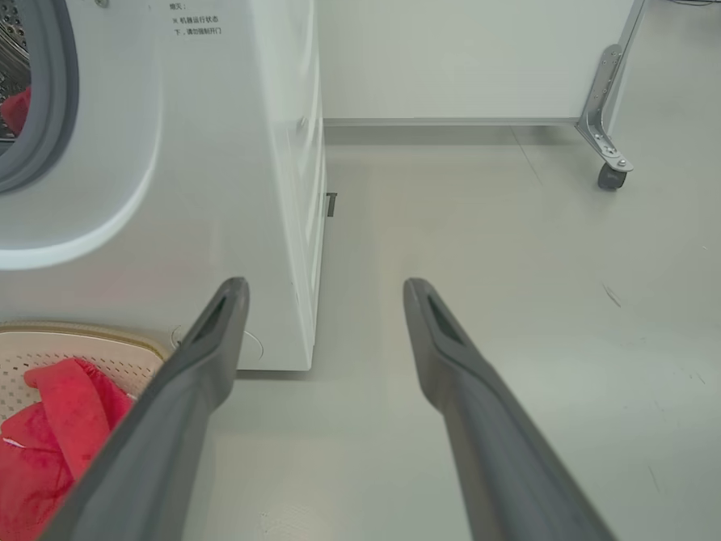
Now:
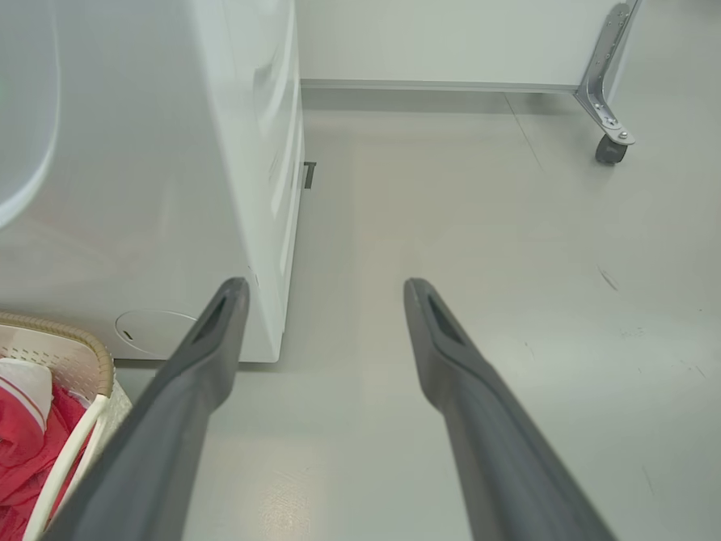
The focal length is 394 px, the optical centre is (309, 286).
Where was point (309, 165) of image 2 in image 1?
[330, 195]
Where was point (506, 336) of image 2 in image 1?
[518, 347]
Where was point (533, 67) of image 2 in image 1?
[536, 103]
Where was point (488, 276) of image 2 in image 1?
[500, 292]
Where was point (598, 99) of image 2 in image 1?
[598, 129]
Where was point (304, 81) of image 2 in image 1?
[328, 120]
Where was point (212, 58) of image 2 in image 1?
[279, 119]
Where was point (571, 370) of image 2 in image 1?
[579, 376]
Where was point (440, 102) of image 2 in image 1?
[450, 135]
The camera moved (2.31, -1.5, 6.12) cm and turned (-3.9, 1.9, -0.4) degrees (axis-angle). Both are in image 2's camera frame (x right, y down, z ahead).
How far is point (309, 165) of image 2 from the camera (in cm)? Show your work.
Same point in image 1: (330, 195)
Lens distortion: small
Without the rotation = (330, 195) rotated by (3.9, -1.9, 0.4) degrees = (318, 166)
Shift in x = 318 - 309 = 9 px, too small to triangulate
Estimated depth ≈ 77.6 cm
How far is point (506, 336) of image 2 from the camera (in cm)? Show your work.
Same point in image 1: (518, 347)
Lens distortion: small
Without the rotation = (518, 347) rotated by (3.9, -1.9, 0.4) degrees = (500, 320)
Shift in y = 320 - 336 = -16 px
Pixels from centre = 320 - 286 = 34 px
Depth = (focal length × move down - pixels from centre × move ahead) / shift = (394 × (-1.5) - 34 × 6.12) / (-16) = (-591 - 208.08) / (-16) = -799.08 / (-16) = 49.9 cm
